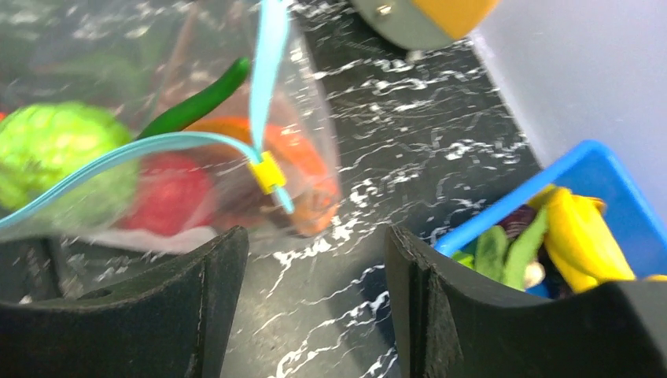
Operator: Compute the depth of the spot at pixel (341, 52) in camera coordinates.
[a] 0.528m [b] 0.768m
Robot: a
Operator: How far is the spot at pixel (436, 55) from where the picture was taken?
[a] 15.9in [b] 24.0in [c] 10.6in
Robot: b
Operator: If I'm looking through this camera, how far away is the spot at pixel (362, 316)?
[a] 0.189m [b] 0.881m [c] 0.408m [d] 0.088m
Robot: c
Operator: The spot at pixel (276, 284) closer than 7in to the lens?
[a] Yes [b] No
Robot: b
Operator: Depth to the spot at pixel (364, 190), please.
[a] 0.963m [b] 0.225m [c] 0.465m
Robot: c
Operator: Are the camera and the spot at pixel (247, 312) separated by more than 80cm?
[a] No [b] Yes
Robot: a
